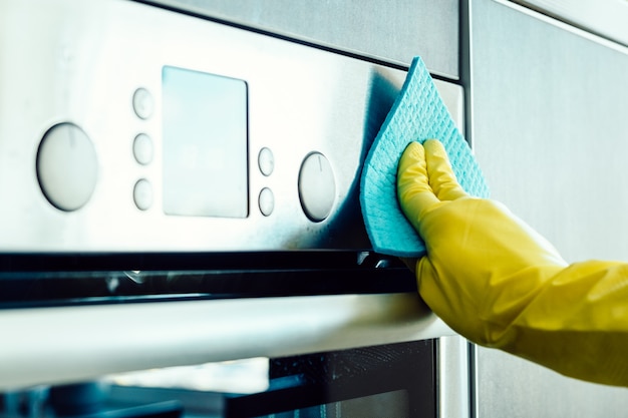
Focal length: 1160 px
Give me the depth of the display screen. Give it in cm.
58.7 cm

What distance separates the blue cleaning cloth at [388, 151] from the camera (cm)?
66.9 cm

